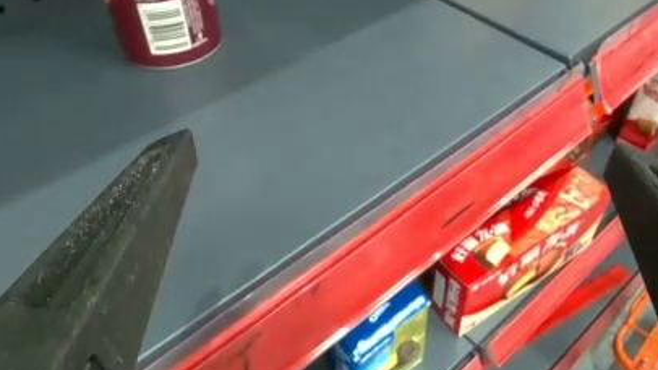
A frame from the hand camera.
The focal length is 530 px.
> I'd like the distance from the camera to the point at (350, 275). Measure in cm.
Roughly 25.7 centimetres.
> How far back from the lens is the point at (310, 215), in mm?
265 millimetres from the camera.
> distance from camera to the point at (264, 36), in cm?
The camera is 37.3 centimetres from the point at (264, 36).
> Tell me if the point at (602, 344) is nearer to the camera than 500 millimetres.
no
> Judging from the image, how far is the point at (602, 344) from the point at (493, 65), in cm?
Just about 102.3 centimetres.
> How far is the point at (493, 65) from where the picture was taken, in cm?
Around 34.1 centimetres.
